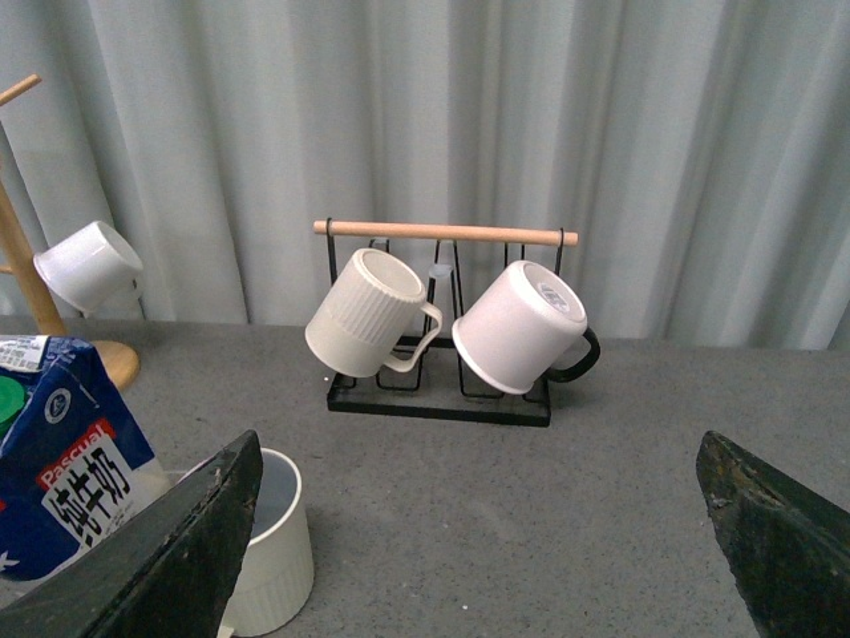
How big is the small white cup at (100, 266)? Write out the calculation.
True span ≈ 8.3 cm
Edges: (56, 292), (132, 249)
Span in pixels = sqrt((132 - 56)^2 + (292 - 249)^2) = 87 px
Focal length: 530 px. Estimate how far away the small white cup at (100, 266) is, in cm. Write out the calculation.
Distance from the camera = focal length * true span / span in pixels = 530 * 8.3 / 87 = 50.6 cm
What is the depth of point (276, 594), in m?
0.33
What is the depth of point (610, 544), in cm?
40.4
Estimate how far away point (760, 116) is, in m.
0.56
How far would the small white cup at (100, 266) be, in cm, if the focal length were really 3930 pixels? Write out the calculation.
Distance from the camera = focal length * true span / span in pixels = 3930 * 8.3 / 87 = 374.9 cm
